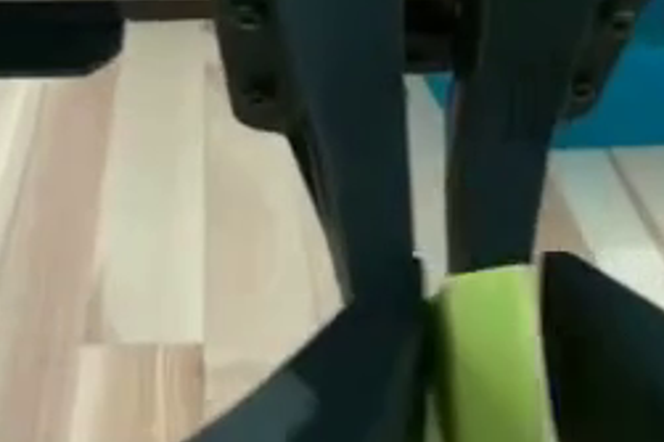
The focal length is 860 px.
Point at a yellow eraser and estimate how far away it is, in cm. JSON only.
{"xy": [493, 398], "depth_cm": 8.5}
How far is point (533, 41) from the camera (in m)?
0.127
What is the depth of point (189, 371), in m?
0.310
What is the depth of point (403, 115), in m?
0.121
